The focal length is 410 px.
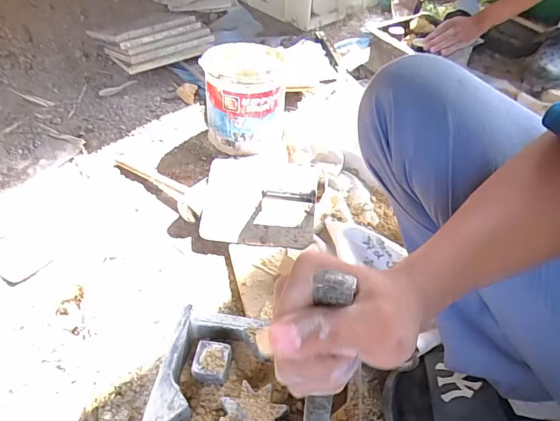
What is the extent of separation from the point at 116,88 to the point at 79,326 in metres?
0.708

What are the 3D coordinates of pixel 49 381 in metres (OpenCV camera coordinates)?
(-0.328, 0.243, 0.587)

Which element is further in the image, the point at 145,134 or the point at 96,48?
the point at 96,48

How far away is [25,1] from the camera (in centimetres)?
137.6

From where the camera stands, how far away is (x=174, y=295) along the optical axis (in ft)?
2.247

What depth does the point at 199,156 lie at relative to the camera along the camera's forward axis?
929 millimetres

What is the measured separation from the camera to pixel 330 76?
1.167 metres

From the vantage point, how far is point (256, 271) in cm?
69.1

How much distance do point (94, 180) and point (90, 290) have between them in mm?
293

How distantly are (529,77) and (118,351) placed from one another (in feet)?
4.079

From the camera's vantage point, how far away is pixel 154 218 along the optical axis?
2.631 ft

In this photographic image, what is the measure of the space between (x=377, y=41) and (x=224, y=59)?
505mm

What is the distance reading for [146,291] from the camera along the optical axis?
684 millimetres

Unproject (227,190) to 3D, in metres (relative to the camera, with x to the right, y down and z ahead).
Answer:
(-0.099, -0.038, 0.777)

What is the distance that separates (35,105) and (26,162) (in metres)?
0.230

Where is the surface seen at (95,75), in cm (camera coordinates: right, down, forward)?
(-50.9, -37.3, 113.8)

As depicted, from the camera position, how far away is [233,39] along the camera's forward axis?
125.4cm

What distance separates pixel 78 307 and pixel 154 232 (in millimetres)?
185

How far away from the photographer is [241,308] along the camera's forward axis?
0.673 metres

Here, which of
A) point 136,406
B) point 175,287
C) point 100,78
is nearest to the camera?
point 136,406

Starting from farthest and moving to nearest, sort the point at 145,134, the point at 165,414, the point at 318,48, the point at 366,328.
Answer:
the point at 318,48
the point at 145,134
the point at 165,414
the point at 366,328

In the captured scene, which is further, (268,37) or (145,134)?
(268,37)

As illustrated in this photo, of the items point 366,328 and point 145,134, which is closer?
point 366,328
